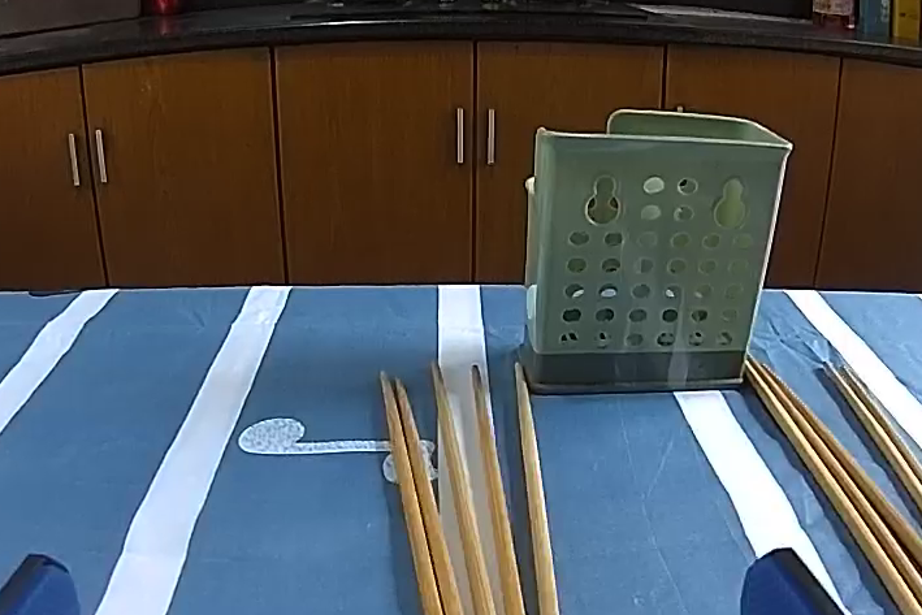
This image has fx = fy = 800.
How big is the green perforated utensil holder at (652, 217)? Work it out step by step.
True span ≈ 15.7 cm
Edges: (653, 387), (661, 112)
Span in the image = √((661 − 653)² + (387 − 112)²) = 275 px
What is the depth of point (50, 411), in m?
0.422
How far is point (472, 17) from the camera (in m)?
1.467
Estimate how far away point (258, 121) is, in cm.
148.9
